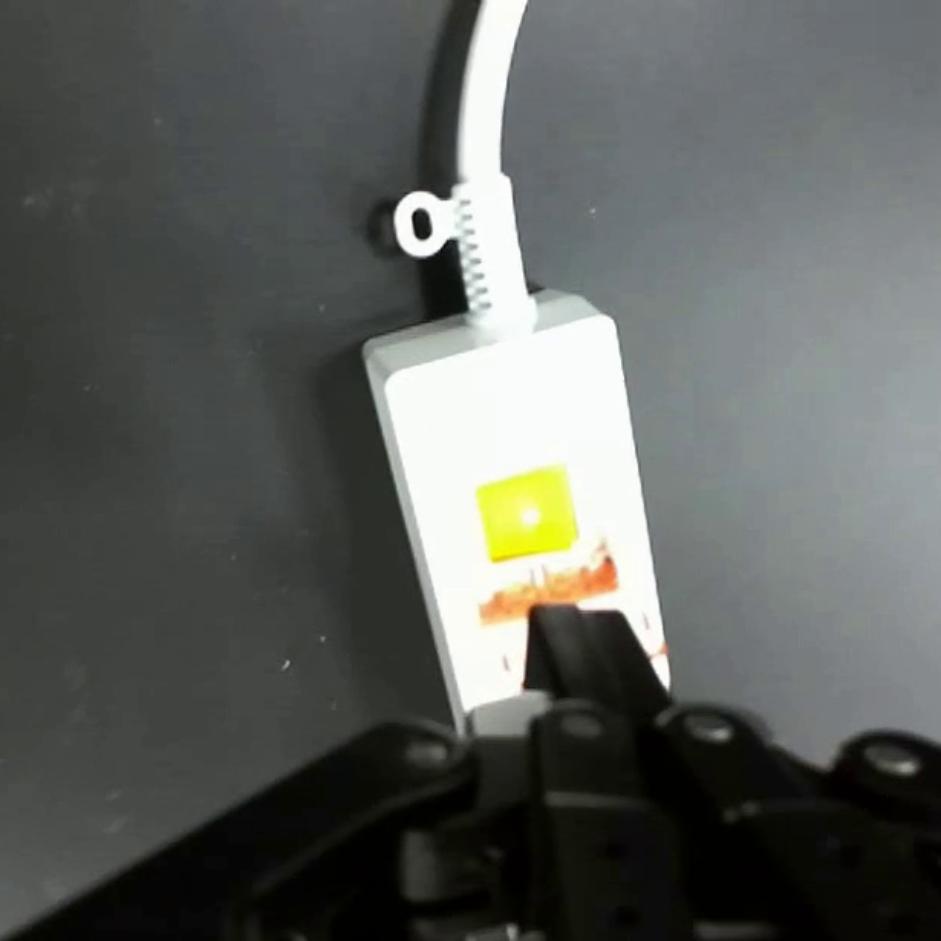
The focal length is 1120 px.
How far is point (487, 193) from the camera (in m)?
0.230
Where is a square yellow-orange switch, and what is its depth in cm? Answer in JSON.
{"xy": [528, 514], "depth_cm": 24.2}
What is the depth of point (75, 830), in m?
0.297
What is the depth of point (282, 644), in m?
0.286
